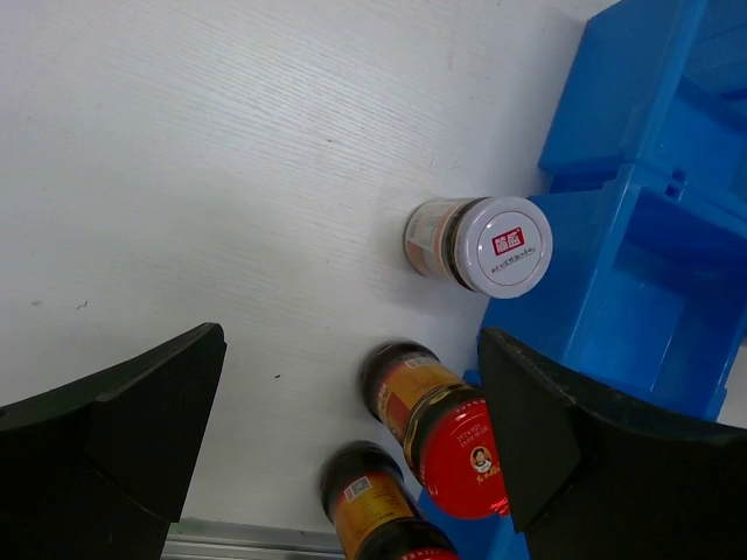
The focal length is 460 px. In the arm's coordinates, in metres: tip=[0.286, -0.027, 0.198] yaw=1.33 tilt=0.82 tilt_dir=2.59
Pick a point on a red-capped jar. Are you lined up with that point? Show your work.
Red-capped jar: pixel (434, 413)
Where the gripper would land, going straight down: (276, 279)
Offset right in the picture ≈ 0.069 m
Offset up in the picture ≈ -0.062 m
Picture right, in the arm's axes = (cos(yaw), sin(yaw)) = (cos(1.33), sin(1.33)) = (0.238, 0.971)
Picture up, in the arm's axes = (-sin(yaw), cos(yaw)) = (-0.971, 0.238)
Move = offset right × picture right + offset up × picture up = 0.069 × (0.238, 0.971) + (-0.062) × (-0.971, 0.238) = (0.077, 0.052) m
Target = tip + move = (0.286, -0.027) + (0.077, 0.052) = (0.363, 0.025) m
Distance to move = √(0.077² + 0.052²) = 0.093 m
Lined up (within 0.02 m)? 0.093 ≥ 0.02, so no
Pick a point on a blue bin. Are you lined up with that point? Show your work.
Blue bin: pixel (655, 98)
Where the gripper would land, going straight down: (276, 279)
Offset right in the picture ≈ 0.203 m
Offset up in the picture ≈ 0.112 m
Picture right, in the arm's axes = (cos(yaw), sin(yaw)) = (cos(1.33), sin(1.33)) = (0.238, 0.971)
Picture up, in the arm's axes = (-sin(yaw), cos(yaw)) = (-0.971, 0.238)
Move = offset right × picture right + offset up × picture up = 0.203 × (0.238, 0.971) + 0.112 × (-0.971, 0.238) = (-0.060, 0.224) m
Target = tip + move = (0.286, -0.027) + (-0.060, 0.224) = (0.226, 0.197) m
Distance to move = √((-0.060)² + 0.224²) = 0.232 m
Lined up (within 0.02 m)? 0.232 ≥ 0.02, so no
